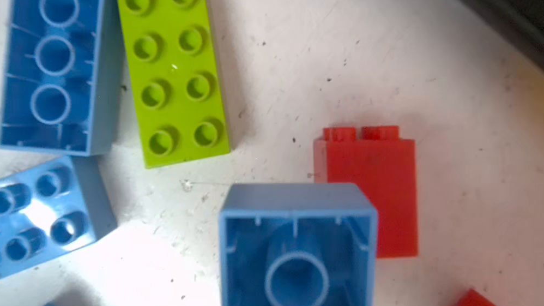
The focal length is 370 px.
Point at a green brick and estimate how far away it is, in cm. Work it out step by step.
Pixel: (174, 81)
Edge pixels: (130, 77), (216, 64)
Apparent size = sqrt((216 - 130)^2 + (77 - 64)^2) = 87 px
Real size ≈ 3.1 cm
Distance from the camera = focal length * real size / apparent size = 370 * 3.1 / 87 = 13.2 cm
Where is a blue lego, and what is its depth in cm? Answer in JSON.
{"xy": [11, 225], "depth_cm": 13.0}
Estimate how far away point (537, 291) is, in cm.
16.3
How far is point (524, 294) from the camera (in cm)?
16.3
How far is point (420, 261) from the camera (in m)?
0.16
